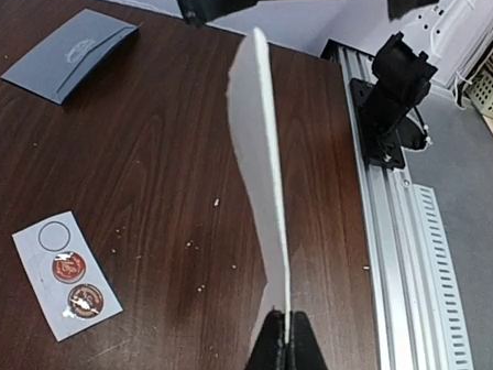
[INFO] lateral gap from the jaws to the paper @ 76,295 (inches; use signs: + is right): -7.2
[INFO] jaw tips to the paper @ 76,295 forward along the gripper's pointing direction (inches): 4.9
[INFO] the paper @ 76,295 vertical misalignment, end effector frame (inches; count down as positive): 6.0
